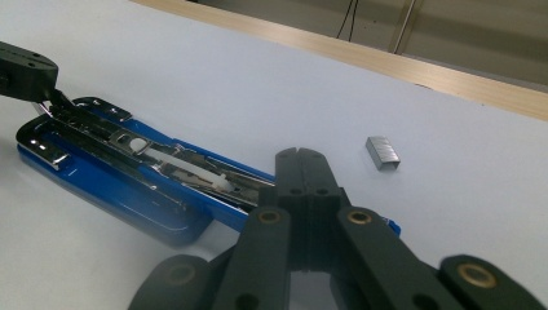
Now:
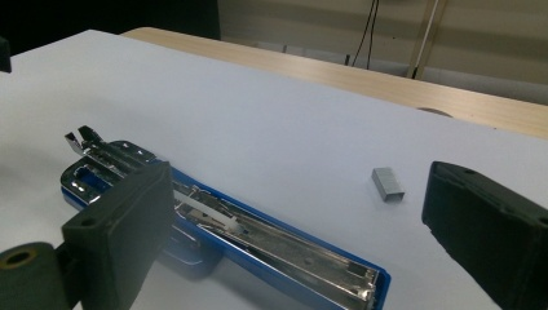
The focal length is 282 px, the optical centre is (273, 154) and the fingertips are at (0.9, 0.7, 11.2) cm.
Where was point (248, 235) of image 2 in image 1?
[240, 192]
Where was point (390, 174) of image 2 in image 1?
[384, 143]
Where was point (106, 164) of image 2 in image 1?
[72, 124]
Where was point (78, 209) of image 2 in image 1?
[38, 171]
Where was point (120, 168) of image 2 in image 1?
[89, 128]
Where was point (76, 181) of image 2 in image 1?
[37, 138]
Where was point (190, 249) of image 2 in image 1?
[174, 214]
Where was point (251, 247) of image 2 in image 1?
[244, 203]
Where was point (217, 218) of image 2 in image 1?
[205, 177]
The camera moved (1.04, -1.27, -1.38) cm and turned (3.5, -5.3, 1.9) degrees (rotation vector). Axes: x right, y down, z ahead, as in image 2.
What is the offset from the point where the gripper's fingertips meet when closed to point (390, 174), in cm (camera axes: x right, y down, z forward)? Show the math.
Same point in image 1: (384, 143)
Lens distortion: small
With the camera's turn undone = (384, 143) rotated by (-3.5, 5.3, -1.9) degrees = (415, 156)
Disparity in x = 415 - 390 = 25 px
Pixels from centre = 415 - 273 = 142 px
Depth = (focal length * move right - pixels from centre * move ahead) / disparity = (282 * 1.04 - 142 * (-1.38)) / 25 = (293.28 - (-195.96)) / 25 = 489.24 / 25 = 19.6 cm
Right of the camera = (x - centre x) * depth / focal length = (390 - 273) * 19.6 / 282 = 8.1 cm
Down from the camera = (y - centre y) * depth / focal length = (174 - 154) * 19.6 / 282 = 1.4 cm
Offset = (right, down, depth) - fingertips = (8.1, 1.4, 19.6) - (0.9, 0.7, 11.2) = (7.2, 0.7, 8.4) cm
Is that point where the fingertips would close? no
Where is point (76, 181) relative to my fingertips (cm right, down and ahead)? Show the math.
Same point in image 1: (37, 138)
Lens distortion: small
With the camera's turn undone = (37, 138) rotated by (-3.5, 5.3, -1.9) degrees = (78, 163)
Disparity in y = 163 - 181 = -18 px
Pixels from centre = 163 - 154 = 9 px
Depth = (focal length * move down - pixels from centre * move ahead) / disparity = (282 * (-1.27) - 9 * (-1.38)) / (-18) = (-358.14 - (-12.42)) / (-18) = -345.72 / (-18) = 19.2 cm
Right of the camera = (x - centre x) * depth / focal length = (76 - 273) * 19.2 / 282 = -13.4 cm
Down from the camera = (y - centre y) * depth / focal length = (181 - 154) * 19.2 / 282 = 1.8 cm
Offset = (right, down, depth) - fingertips = (-13.4, 1.8, 19.2) - (0.9, 0.7, 11.2) = (-14.3, 1.1, 8.0) cm
Is that point where the fingertips would close? no
